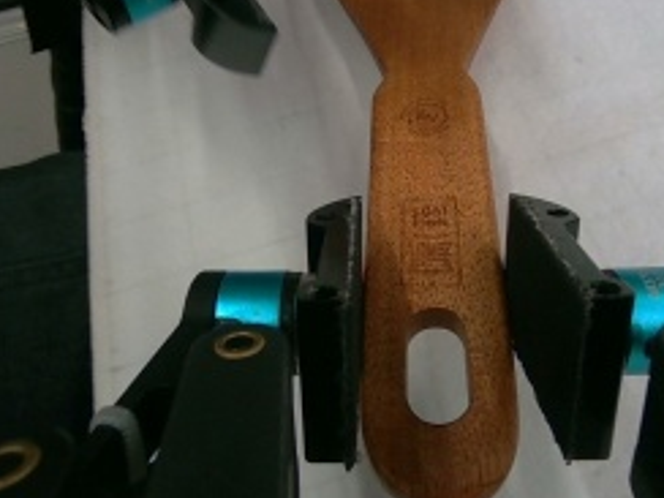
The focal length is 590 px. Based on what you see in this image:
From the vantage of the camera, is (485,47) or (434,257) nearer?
(434,257)

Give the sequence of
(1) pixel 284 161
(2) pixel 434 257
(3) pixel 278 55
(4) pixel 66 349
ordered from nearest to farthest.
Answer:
(2) pixel 434 257 < (1) pixel 284 161 < (3) pixel 278 55 < (4) pixel 66 349

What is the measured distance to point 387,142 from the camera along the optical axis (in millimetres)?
111

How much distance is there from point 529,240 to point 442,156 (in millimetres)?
29

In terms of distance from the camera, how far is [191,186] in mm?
169

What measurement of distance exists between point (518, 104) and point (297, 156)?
2.50 inches

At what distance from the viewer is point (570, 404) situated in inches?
2.74

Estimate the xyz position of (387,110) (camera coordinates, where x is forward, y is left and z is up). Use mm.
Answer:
(118, -11, 28)

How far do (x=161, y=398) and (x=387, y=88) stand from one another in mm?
82

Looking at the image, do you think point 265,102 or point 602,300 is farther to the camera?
point 265,102

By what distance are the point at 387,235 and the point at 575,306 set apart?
0.121ft

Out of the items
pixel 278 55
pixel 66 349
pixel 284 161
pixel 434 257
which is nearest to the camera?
pixel 434 257

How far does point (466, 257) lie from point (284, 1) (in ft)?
0.464

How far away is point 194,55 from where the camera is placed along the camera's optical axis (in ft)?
0.639

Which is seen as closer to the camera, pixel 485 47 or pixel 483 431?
pixel 483 431

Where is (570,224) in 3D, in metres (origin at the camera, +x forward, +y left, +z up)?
(0.082, -0.034, 0.003)

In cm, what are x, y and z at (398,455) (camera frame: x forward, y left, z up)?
(7.8, -0.9, -2.7)

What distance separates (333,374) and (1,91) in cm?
133.2

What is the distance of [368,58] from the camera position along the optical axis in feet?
0.590

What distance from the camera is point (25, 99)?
1166 mm

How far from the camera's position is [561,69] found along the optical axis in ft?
0.539

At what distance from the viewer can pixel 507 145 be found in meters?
0.155

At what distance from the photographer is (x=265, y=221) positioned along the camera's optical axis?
0.519 feet
